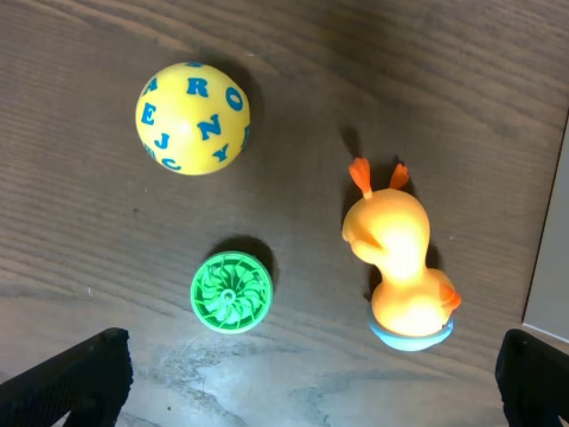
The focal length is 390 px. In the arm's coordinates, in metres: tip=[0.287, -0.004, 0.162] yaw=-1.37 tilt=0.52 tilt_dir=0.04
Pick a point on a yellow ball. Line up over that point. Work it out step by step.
Yellow ball: pixel (193, 112)
Spot straight below the gripper: (282, 277)
Error right in the picture ≈ -0.050 m
Error up in the picture ≈ 0.094 m
Picture right, in the arm's axes = (cos(yaw), sin(yaw)) = (cos(-1.37), sin(-1.37)) = (0.199, -0.980)
Picture up, in the arm's axes = (-sin(yaw), cos(yaw)) = (0.980, 0.199)
Move = error right × picture right + error up × picture up = -0.050 × (0.199, -0.980) + 0.094 × (0.980, 0.199) = (0.082, 0.068) m
Goal = tip + move = (0.287, -0.004) + (0.082, 0.068) = (0.369, 0.064) m
Length of the move = √(0.082² + 0.068²) = 0.107 m
Lined up already (within 0.02 m)? 0.107 ≥ 0.02, so no
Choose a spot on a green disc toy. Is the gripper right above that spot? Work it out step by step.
Green disc toy: pixel (230, 290)
Spot straight below the gripper: (282, 277)
Error right in the picture ≈ -0.033 m
Error up in the picture ≈ -0.005 m
Picture right, in the arm's axes = (cos(yaw), sin(yaw)) = (cos(-1.37), sin(-1.37)) = (0.199, -0.980)
Picture up, in the arm's axes = (-sin(yaw), cos(yaw)) = (0.980, 0.199)
Move = error right × picture right + error up × picture up = -0.033 × (0.199, -0.980) + (-0.005) × (0.980, 0.199) = (-0.011, 0.031) m
Goal = tip + move = (0.287, -0.004) + (-0.011, 0.031) = (0.276, 0.027) m
Length of the move = √((-0.011)² + 0.031²) = 0.033 m
Lined up (within 0.02 m)? 0.033 ≥ 0.02, so no
